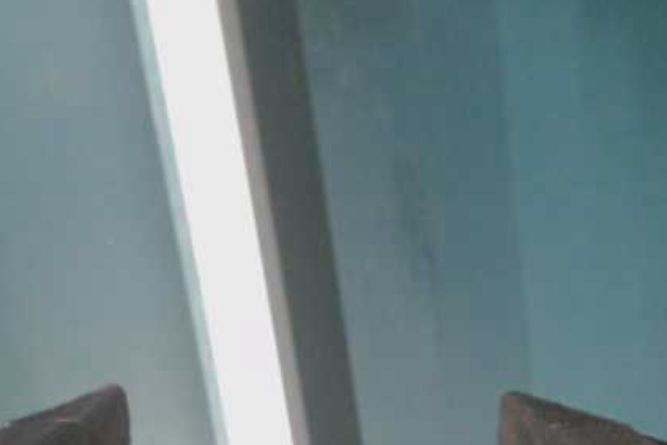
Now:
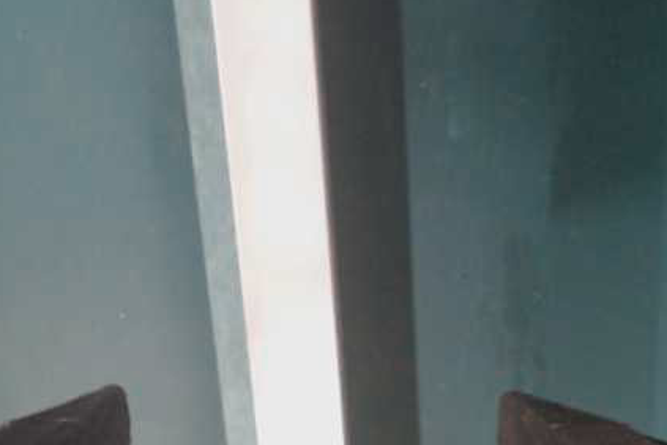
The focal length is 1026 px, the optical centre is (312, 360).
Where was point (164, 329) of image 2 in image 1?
[138, 239]
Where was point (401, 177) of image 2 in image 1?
[305, 107]
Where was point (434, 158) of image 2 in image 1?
[328, 91]
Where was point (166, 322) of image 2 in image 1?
[139, 234]
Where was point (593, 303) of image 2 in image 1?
[461, 194]
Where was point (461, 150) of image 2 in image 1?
[347, 83]
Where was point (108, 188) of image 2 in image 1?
[89, 132]
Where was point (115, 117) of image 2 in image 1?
[92, 78]
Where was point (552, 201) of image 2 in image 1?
[420, 116]
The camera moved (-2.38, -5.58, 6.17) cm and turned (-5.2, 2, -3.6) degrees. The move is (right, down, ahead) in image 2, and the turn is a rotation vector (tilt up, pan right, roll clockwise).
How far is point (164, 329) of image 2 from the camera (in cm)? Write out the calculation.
Match in image 1: (138, 239)
Lens distortion: small
Without the rotation = (138, 239) rotated by (5.2, -2, 3.6) degrees = (109, 130)
Disparity in y = 130 - 329 = -199 px
Pixels from centre = 130 - 360 = -230 px
Depth = (focal length * move down - pixels from centre * move ahead) / disparity = (1026 * (-5.58) - (-230) * 6.17) / (-199) = (-5725.08 - (-1419.1)) / (-199) = -4305.98 / (-199) = 21.6 cm
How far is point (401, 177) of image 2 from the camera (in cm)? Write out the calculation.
Match in image 1: (305, 107)
Lens distortion: small
Without the rotation = (305, 107) rotated by (5.2, -2, 3.6) degrees = (288, 4)
Disparity in y = 4 - 177 = -173 px
Pixels from centre = 4 - 360 = -356 px
Depth = (focal length * move down - pixels from centre * move ahead) / disparity = (1026 * (-5.58) - (-356) * 6.17) / (-173) = (-5725.08 - (-2196.52)) / (-173) = -3528.56 / (-173) = 20.4 cm
